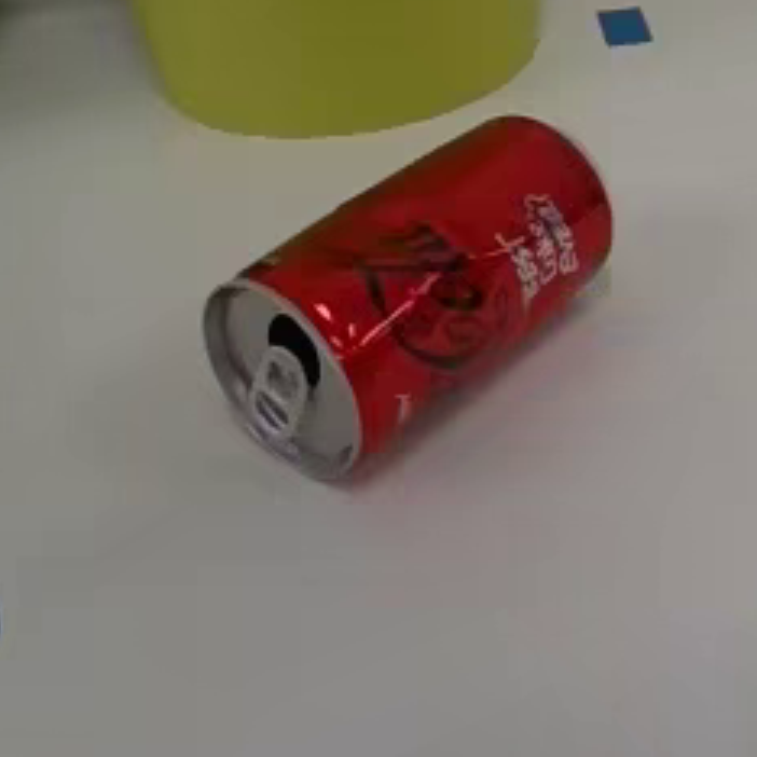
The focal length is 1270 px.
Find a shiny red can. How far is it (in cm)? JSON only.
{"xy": [357, 328], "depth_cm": 28.3}
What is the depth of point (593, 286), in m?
0.369
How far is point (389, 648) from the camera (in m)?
0.262
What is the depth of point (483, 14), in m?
0.470
